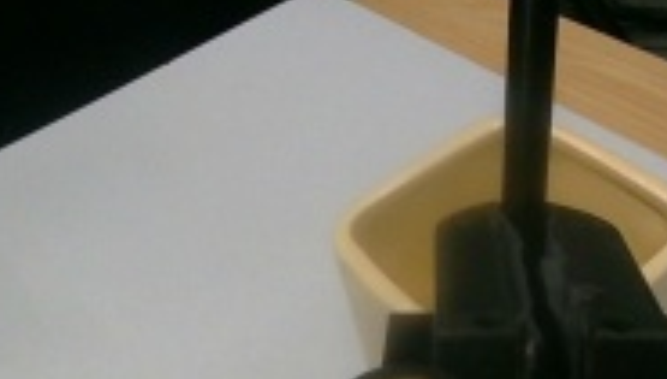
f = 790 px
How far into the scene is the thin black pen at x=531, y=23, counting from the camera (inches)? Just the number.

3.8

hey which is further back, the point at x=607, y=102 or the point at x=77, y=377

point at x=607, y=102

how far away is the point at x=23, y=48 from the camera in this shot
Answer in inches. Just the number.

32.5

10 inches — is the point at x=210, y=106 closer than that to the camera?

No

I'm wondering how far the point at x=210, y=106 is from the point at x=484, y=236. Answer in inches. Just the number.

15.9

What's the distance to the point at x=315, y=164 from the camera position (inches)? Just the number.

16.9

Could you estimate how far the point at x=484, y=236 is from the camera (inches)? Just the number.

3.9

